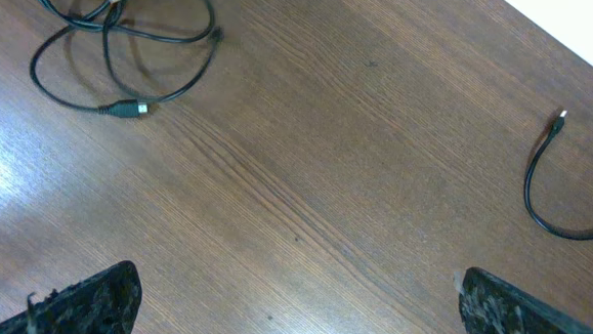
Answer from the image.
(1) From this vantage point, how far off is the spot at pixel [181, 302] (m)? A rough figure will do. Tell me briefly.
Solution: Somewhere near 0.39 m.
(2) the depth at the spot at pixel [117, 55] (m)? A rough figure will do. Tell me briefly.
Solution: Looks like 0.42 m.
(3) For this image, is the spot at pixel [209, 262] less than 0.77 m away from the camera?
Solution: yes
